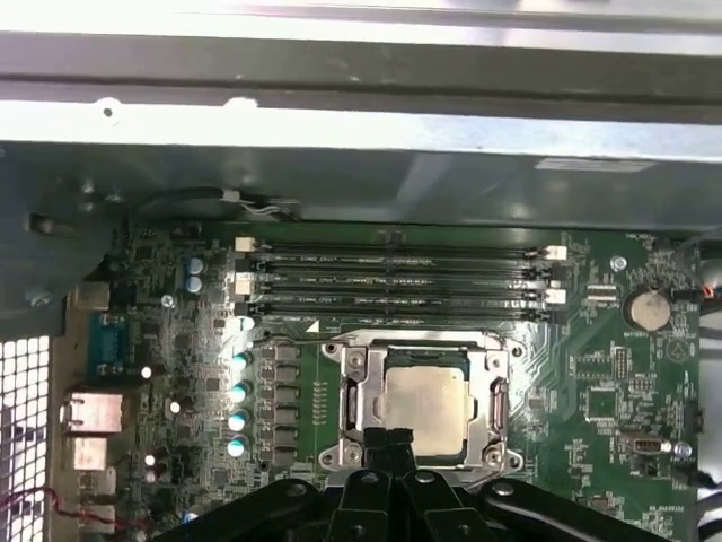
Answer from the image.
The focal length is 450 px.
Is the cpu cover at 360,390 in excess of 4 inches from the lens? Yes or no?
Yes
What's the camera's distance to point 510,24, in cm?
25.4 centimeters
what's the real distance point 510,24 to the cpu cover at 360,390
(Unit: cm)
22.0 centimeters
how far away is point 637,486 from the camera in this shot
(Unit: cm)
22.7 centimeters
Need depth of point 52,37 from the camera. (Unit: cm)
7.5 centimeters
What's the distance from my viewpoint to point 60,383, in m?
0.191 meters
